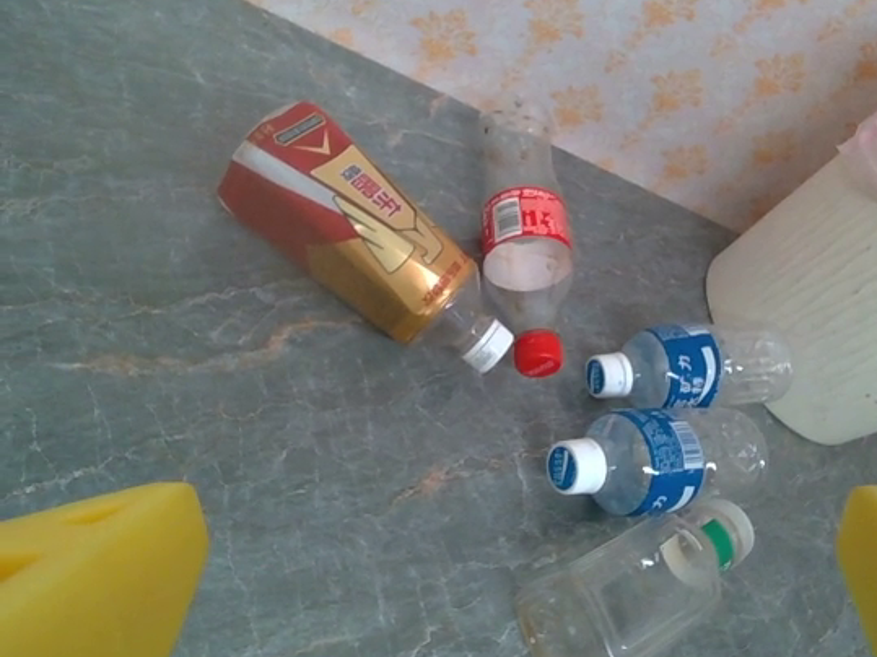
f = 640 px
> From the camera's view, to catch the brown bottle @ 350,246 before it topples sideways into the red-label bottle @ 524,221, put the support on its left or right side?
Right
> In image pixel coordinates, with x growing rightward, does the red-label bottle @ 524,221 have a larger x value than the brown bottle @ 350,246?
Yes
